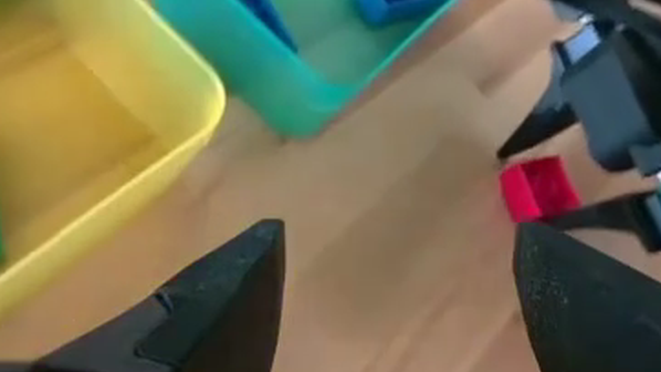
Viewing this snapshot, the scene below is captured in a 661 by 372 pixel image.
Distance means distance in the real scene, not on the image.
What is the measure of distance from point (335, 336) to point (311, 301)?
19mm

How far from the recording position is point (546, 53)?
1.303ft

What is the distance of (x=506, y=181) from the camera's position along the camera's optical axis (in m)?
0.33

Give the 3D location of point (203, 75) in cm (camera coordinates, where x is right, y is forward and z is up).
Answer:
(-4.8, 22.7, 4.3)

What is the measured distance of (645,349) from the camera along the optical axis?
0.07 meters

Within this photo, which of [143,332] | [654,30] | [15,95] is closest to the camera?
[143,332]

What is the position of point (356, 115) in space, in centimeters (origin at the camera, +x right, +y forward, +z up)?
(1.5, 32.3, 3.9)

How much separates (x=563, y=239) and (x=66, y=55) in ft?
0.83

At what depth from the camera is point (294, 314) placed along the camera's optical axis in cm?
26.9

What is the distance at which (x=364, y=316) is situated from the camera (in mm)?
279

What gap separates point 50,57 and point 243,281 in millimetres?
238

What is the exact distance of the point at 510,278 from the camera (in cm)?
31.5

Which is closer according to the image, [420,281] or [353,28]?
[420,281]

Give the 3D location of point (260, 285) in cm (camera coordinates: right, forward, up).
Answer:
(-1.0, 8.6, -1.4)

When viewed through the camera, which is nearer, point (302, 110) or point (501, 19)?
point (302, 110)

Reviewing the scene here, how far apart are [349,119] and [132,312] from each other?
25.6 centimetres

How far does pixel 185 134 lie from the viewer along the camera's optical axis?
0.26 metres

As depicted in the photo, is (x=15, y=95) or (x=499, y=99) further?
(x=499, y=99)

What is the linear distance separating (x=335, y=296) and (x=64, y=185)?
0.420 ft

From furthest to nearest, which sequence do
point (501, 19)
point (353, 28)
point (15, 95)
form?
point (501, 19)
point (353, 28)
point (15, 95)

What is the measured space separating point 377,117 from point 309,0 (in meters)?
0.08

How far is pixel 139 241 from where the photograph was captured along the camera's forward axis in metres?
0.26

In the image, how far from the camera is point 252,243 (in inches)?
3.72
